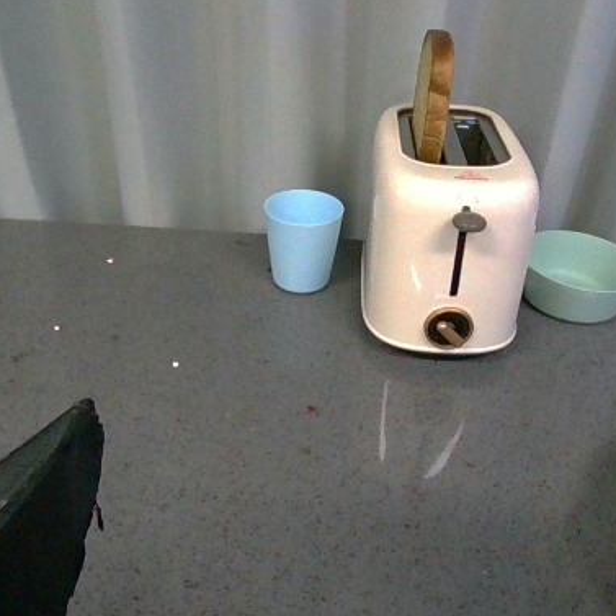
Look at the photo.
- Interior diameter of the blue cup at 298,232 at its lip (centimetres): 7
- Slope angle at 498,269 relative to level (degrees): 90
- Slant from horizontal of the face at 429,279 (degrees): 89
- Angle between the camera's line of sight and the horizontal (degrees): 33
